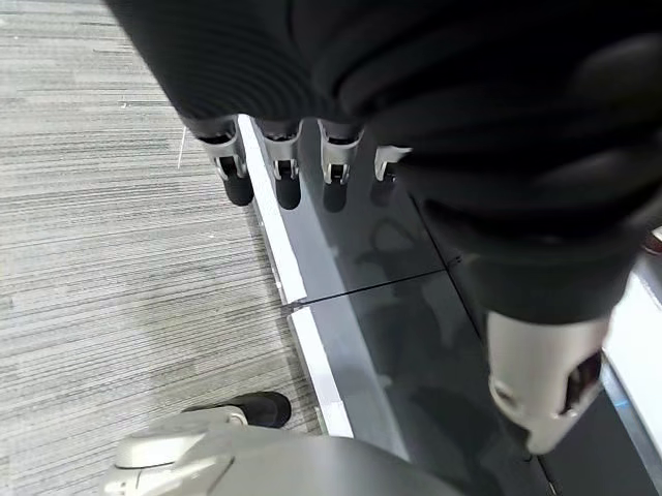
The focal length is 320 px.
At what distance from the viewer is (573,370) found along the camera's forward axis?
6.3cm

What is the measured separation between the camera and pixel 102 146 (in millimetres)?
688

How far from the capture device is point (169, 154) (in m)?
0.733

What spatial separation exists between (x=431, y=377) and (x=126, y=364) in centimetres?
52.8

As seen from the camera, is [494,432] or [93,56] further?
[93,56]

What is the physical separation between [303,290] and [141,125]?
567 millimetres

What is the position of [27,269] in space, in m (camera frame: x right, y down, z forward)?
(-0.537, 0.005, 0.554)

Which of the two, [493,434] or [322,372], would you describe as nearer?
[322,372]

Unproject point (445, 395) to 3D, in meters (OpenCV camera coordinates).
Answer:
(0.189, 0.228, 0.569)

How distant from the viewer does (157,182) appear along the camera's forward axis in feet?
2.289

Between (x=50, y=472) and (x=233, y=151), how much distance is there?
61.1 cm

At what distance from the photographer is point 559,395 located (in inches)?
2.64

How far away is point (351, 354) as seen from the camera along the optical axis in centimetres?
53.6

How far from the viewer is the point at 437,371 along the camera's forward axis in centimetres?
58.1

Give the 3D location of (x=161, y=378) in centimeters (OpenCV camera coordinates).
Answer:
(-30.6, 19.5, 55.9)

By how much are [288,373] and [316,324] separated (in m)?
0.160

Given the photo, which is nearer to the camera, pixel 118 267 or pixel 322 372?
pixel 322 372

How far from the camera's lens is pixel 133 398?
53.5cm

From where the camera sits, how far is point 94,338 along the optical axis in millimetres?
549

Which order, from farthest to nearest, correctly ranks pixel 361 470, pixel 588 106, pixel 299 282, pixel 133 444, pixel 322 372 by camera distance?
pixel 299 282, pixel 322 372, pixel 133 444, pixel 361 470, pixel 588 106

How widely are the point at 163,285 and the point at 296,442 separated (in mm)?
596

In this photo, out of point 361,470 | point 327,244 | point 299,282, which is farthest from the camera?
point 327,244

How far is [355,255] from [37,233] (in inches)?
22.80
